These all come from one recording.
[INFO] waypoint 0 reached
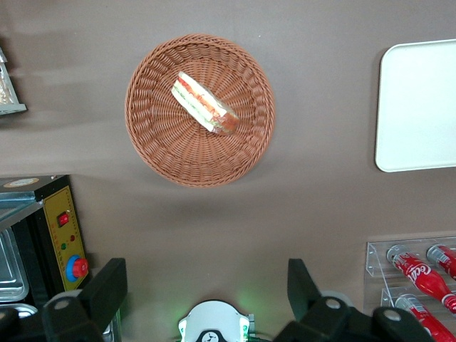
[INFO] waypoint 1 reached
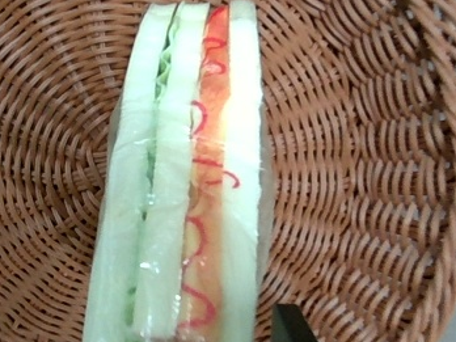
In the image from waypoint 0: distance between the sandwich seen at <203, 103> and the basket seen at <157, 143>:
0.16 m.
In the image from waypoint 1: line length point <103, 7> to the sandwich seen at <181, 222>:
0.12 m.
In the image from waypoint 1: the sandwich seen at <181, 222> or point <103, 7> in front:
The sandwich seen at <181, 222>.
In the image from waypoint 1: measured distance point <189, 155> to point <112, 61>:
0.09 m.
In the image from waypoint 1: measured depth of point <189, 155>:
0.17 m.
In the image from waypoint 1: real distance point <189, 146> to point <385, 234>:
0.12 m.
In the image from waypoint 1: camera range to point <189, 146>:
0.17 m.
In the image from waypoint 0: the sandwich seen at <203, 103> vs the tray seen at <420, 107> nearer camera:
The sandwich.
